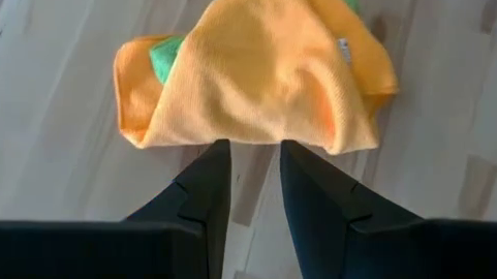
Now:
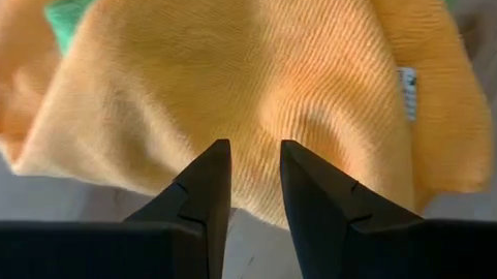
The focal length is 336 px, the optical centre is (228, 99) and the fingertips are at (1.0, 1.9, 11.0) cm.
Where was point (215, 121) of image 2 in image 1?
[255, 82]
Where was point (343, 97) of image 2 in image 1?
[315, 57]
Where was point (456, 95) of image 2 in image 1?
[367, 46]
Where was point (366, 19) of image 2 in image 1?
[316, 21]
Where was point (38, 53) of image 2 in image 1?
[143, 80]
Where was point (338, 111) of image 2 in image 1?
[314, 63]
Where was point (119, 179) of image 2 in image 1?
[207, 130]
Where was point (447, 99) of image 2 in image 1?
[363, 49]
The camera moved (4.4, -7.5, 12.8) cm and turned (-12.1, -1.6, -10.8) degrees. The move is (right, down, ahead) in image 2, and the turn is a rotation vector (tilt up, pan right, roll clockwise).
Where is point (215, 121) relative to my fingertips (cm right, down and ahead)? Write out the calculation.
Match in image 1: (255, 82)
Lens distortion: small
With the camera's turn undone = (255, 82) rotated by (12.1, 1.6, 10.8) degrees = (275, 16)
Disparity in y = 16 − 121 = -105 px
Pixels from centre = 16 − 99 = -83 px
Depth = (focal length × move down − pixels from centre × move ahead) ÷ disparity = (336 × (-7.5) − (-83) × 12.8) ÷ (-105) = (-2520 − (-1062.4)) ÷ (-105) = -1457.6 ÷ (-105) = 13.9 cm
Right of the camera = (x − centre x) × depth ÷ focal length = (215 − 228) × 13.9 ÷ 336 = -0.5 cm
Down from the camera = (y − centre y) × depth ÷ focal length = (121 − 99) × 13.9 ÷ 336 = 0.9 cm
From the fingertips = (right, down, depth) − fingertips = (-0.5, 0.9, 13.9) − (1.0, 1.9, 11.0) = (-1.5, -1.0, 2.9) cm
Is that point where the fingertips would close? no
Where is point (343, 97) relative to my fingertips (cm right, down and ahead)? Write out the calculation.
Match in image 1: (315, 57)
Lens distortion: small
With the camera's turn undone = (315, 57) rotated by (12.1, 1.6, 10.8) degrees = (343, 1)
Disparity in y = 1 − 97 = -96 px
Pixels from centre = 1 − 99 = -98 px
Depth = (focal length × move down − pixels from centre × move ahead) ÷ disparity = (336 × (-7.5) − (-98) × 12.8) ÷ (-96) = (-2520 − (-1254.4)) ÷ (-96) = -1265.6 ÷ (-96) = 13.2 cm
Right of the camera = (x − centre x) × depth ÷ focal length = (343 − 228) × 13.2 ÷ 336 = 4.5 cm
Down from the camera = (y − centre y) × depth ÷ focal length = (97 − 99) × 13.2 ÷ 336 = -0.1 cm
From the fingertips = (right, down, depth) − fingertips = (4.5, -0.1, 13.2) − (1.0, 1.9, 11.0) = (3.5, -2.0, 2.2) cm
Is that point where the fingertips would close? no
